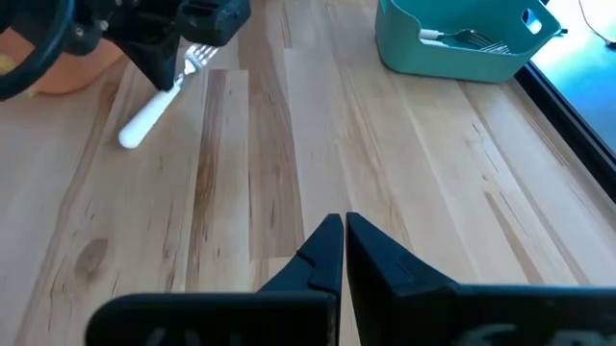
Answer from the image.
The camera's distance to the white handle at (147, 119) comes out to 28.8 cm.
Straight-line distance, the surface at (10, 323) to the white handle at (147, 119): 17.5 cm.
From the lens, the surface at (79, 305) is about 20.1 cm away.
The camera's distance to the surface at (53, 248) comes out to 22.0 cm.
From the viewpoint of this photo, the surface at (10, 323) is 19.1 cm away.
